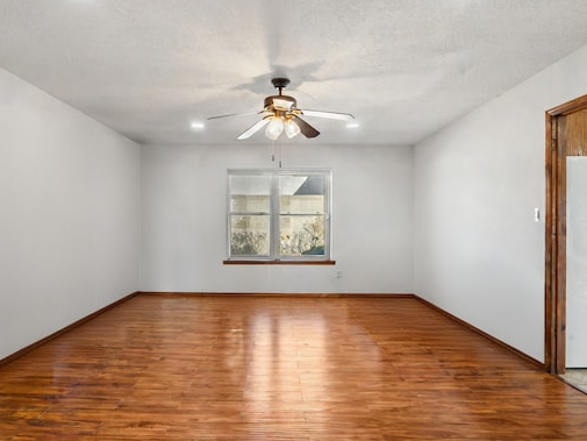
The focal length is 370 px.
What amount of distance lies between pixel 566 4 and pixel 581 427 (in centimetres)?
247

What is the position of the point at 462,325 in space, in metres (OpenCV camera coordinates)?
(1.97, 1.23, 4.43)

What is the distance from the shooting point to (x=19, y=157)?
3080 millimetres

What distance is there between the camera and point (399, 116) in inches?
173

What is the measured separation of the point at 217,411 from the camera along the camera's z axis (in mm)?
2341

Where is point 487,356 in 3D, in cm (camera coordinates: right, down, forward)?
(176, 124, 344)

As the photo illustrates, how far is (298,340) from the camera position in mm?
3755

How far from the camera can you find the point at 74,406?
7.66 feet

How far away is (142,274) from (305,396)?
13.3ft

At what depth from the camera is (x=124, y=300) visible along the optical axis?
5.25 m

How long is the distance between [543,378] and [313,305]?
289cm

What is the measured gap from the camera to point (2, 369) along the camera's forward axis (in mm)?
2844

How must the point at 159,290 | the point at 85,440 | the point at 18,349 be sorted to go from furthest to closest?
the point at 159,290
the point at 18,349
the point at 85,440

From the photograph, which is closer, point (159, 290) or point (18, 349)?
point (18, 349)

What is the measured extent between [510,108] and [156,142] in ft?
15.3

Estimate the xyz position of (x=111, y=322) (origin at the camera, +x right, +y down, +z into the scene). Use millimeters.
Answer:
(-2177, 1216, 4229)

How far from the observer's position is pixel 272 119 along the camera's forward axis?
313 centimetres

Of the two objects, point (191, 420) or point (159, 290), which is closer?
point (191, 420)

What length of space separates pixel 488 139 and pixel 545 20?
172 centimetres

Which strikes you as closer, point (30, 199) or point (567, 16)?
point (567, 16)

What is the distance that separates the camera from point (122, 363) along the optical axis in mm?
3066

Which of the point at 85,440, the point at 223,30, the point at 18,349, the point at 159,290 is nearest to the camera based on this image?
the point at 85,440

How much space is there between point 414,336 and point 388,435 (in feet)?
6.48
